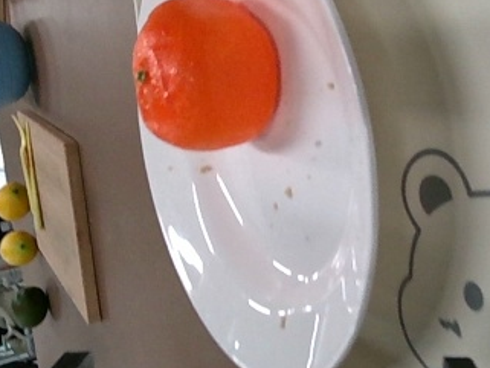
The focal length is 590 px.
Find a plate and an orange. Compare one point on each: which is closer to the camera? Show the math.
Plate: at (269, 217), depth ≈ 31.7 cm
Orange: at (205, 57), depth ≈ 25.5 cm
Depths: 25.5 < 31.7
Answer: orange
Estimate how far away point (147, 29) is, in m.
0.27
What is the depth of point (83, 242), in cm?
72.0
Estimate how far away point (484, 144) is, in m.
0.20
